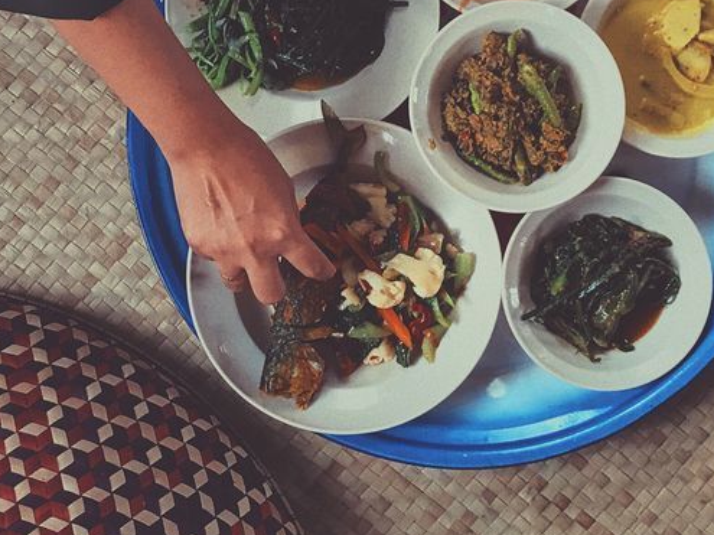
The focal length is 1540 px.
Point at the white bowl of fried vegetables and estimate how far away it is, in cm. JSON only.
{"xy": [372, 293], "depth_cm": 109.5}
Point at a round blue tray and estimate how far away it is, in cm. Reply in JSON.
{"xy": [703, 185], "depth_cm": 114.0}
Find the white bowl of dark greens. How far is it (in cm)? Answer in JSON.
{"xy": [300, 0], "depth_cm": 109.8}
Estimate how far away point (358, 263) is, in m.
1.112
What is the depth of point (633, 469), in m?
1.177
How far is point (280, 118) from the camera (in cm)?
112.9
